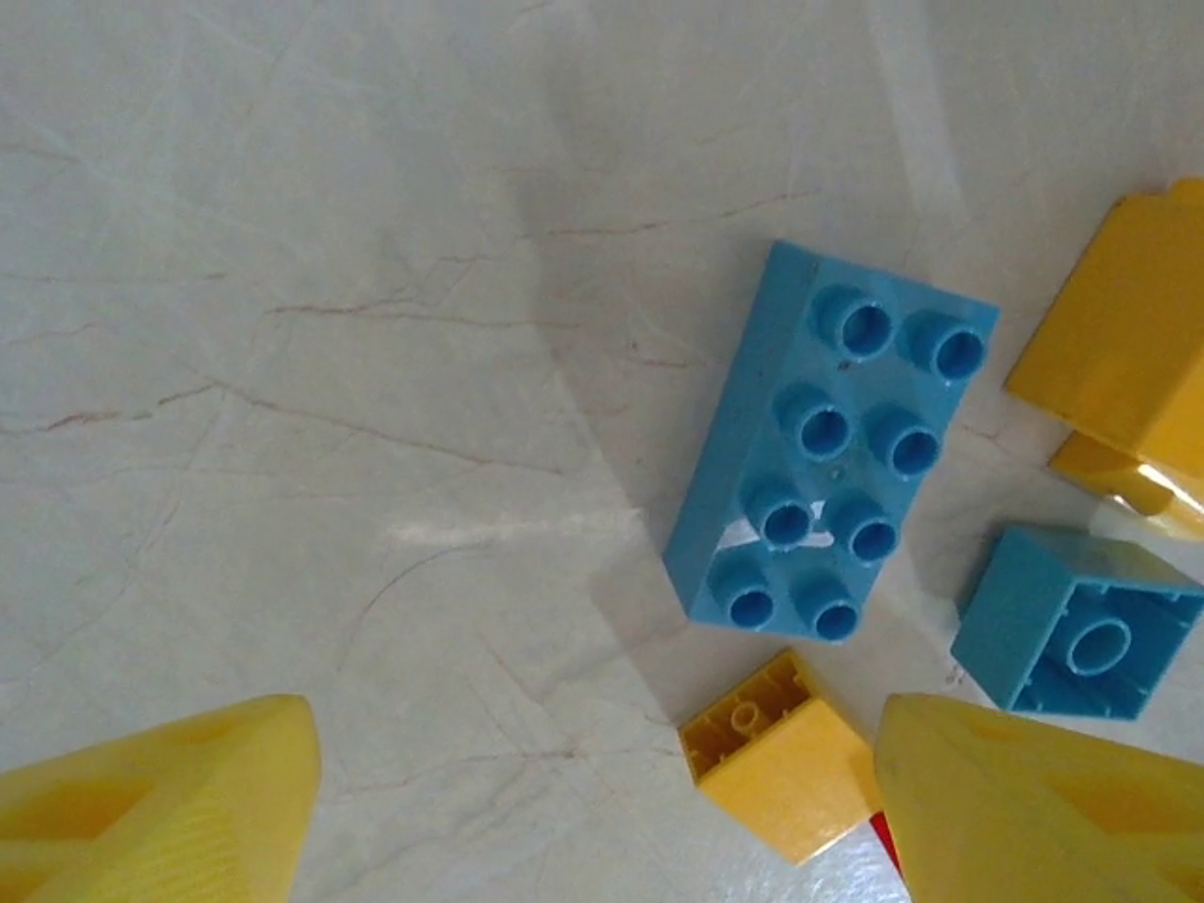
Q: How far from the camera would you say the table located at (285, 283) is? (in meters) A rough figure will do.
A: That's 0.11 meters.
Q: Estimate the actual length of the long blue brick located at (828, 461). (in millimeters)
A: Somewhere around 60 millimeters.
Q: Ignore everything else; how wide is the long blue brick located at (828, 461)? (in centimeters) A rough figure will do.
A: Around 4 centimeters across.
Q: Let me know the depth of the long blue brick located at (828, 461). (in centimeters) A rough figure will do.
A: I'd estimate 12 centimeters.
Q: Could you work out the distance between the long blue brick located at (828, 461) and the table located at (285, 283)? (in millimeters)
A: It's about 89 millimeters.
